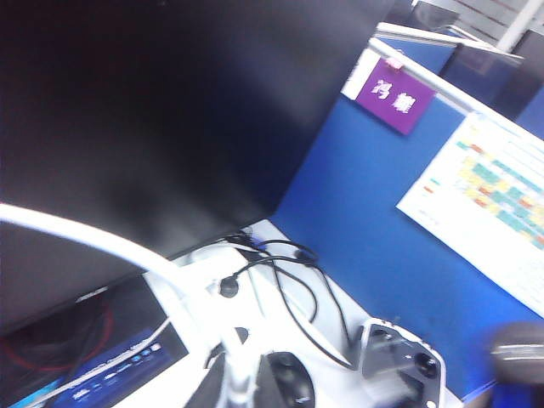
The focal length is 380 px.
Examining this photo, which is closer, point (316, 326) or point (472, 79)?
point (316, 326)

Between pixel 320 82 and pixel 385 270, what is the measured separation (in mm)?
452

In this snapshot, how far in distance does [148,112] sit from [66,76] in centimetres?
6.8

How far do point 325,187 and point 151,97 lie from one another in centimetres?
55.6

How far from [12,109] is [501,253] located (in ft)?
2.16

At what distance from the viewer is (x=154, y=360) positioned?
0.51 m

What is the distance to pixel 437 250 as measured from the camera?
27.03 inches

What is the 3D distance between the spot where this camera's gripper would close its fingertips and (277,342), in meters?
0.56

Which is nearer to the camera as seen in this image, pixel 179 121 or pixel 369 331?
pixel 179 121

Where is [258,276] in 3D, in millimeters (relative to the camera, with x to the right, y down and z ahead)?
(-38, 132, 713)

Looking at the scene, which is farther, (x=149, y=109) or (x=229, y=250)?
(x=229, y=250)

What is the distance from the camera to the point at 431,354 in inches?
28.52

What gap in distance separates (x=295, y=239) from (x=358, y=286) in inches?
6.92

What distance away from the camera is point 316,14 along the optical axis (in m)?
0.35

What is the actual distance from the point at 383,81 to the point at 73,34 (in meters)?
0.55

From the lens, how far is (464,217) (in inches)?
25.23

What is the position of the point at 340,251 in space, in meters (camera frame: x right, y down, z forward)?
(0.130, 0.098, 0.820)

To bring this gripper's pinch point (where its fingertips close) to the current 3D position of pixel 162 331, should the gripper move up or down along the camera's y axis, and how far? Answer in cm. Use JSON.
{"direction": "down", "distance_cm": 14.1}

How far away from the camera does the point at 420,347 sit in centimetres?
73.1

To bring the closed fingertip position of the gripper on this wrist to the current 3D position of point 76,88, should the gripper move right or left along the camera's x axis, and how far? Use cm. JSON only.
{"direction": "left", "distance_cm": 11.3}

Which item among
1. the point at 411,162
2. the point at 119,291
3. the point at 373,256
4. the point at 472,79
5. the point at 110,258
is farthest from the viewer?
the point at 472,79

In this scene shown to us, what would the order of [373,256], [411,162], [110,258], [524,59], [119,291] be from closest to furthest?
[110,258] < [119,291] < [411,162] < [373,256] < [524,59]

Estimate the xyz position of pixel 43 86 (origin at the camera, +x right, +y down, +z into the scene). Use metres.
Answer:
(-0.132, -0.067, 0.217)

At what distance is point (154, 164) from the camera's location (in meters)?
0.33

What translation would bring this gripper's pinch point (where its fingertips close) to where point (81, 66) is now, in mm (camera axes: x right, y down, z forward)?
(-106, -118, 131)

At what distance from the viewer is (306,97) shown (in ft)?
1.45

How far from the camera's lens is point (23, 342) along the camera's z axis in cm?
46.6
